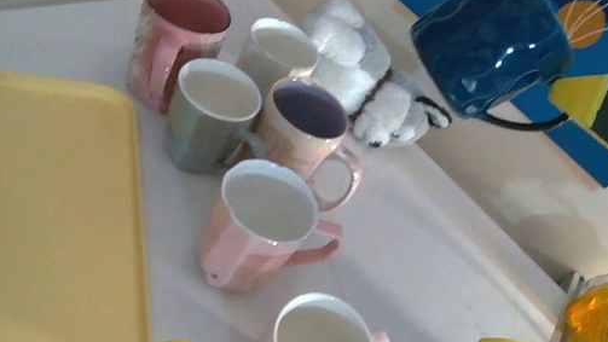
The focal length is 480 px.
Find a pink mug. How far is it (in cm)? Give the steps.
Position in the image: (183, 35)
Opposite edges: (136, 32), (205, 57)
Span in the image = √((205 - 136)² + (57 - 32)²) = 73 px
Physical span ≈ 7.3 cm
Distance from the camera = focal length × physical span / span in the image = 480 × 7.3 / 73 = 48.0 cm
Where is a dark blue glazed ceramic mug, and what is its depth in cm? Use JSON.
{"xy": [493, 41], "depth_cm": 30.2}
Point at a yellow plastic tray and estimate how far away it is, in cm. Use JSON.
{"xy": [42, 271], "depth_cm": 37.4}
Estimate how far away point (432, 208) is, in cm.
66.3
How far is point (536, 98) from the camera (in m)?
0.67
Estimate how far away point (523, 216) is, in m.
0.75
